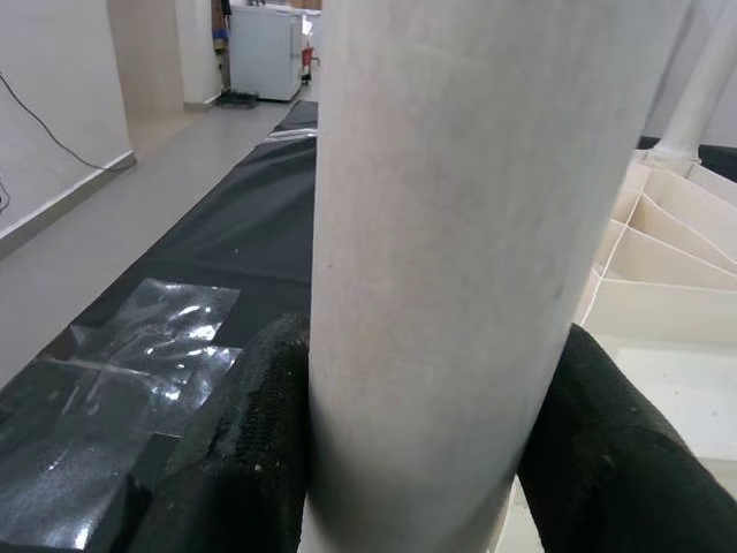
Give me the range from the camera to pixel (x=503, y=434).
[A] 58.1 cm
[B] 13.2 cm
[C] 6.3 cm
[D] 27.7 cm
[C]
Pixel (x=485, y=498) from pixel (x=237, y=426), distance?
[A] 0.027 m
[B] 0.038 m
[B]
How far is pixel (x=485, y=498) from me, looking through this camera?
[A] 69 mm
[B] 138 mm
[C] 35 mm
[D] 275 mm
[A]
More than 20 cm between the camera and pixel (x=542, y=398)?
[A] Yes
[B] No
[B]
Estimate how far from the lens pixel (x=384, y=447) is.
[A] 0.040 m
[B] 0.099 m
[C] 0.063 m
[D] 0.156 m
[C]
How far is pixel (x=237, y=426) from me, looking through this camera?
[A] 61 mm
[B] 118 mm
[A]
